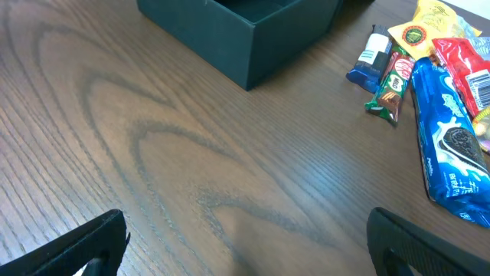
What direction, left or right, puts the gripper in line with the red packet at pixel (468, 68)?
Right

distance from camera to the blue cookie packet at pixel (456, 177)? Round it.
20 centimetres

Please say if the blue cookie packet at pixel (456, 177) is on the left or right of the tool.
Right

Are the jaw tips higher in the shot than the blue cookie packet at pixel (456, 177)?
No

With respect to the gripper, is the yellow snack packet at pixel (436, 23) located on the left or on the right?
Right

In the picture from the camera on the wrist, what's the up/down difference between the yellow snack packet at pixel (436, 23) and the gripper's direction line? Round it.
7 centimetres up

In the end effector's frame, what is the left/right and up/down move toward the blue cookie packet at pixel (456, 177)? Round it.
17 centimetres right; 4 centimetres down

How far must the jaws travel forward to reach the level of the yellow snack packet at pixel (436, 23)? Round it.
30 centimetres

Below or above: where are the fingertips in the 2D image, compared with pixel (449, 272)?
Above

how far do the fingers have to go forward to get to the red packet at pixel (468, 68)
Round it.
23 centimetres

